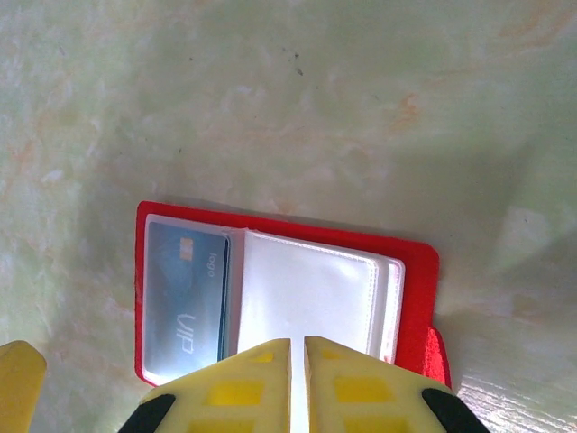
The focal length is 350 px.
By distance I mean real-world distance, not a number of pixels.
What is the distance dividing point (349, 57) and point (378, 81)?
16mm

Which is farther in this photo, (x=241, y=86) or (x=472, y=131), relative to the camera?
(x=241, y=86)

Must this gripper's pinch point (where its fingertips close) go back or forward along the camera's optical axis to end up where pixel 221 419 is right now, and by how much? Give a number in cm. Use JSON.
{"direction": "back", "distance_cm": 3.5}

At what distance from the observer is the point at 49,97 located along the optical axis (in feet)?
0.826

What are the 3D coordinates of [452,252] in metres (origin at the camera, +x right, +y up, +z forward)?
(0.058, -0.013, 0.125)

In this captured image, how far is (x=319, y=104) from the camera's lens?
0.483ft

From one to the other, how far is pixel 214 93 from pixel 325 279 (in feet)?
0.350

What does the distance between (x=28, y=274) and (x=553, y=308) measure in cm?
34.3

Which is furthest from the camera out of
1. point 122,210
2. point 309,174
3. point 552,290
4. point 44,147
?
point 44,147

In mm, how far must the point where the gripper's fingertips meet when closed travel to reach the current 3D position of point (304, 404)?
71

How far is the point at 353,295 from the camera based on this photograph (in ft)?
0.448

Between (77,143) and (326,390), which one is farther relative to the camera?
(77,143)

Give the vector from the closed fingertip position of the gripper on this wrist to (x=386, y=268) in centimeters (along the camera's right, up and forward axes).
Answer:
(3.4, 1.7, 3.9)

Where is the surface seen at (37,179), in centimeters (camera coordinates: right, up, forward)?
(-19.5, 2.9, 26.6)

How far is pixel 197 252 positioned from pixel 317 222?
0.063m

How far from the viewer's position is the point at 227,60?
170 millimetres

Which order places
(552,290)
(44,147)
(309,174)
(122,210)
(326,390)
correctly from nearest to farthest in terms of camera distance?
1. (326,390)
2. (552,290)
3. (309,174)
4. (122,210)
5. (44,147)

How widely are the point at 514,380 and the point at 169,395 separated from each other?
0.373ft

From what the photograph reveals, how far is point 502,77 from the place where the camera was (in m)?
0.114

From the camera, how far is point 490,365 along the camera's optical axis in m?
0.121

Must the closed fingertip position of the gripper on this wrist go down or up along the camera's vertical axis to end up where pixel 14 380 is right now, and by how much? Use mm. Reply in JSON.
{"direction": "down", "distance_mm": 18}

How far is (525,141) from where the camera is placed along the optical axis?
0.112 meters

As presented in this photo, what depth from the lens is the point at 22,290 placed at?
28.8 centimetres

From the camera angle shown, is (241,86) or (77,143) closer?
(241,86)

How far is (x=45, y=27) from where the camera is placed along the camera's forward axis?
249 mm

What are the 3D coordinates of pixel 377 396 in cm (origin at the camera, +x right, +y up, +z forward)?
(1.7, -3.5, 6.8)

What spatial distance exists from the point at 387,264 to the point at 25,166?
0.950 ft
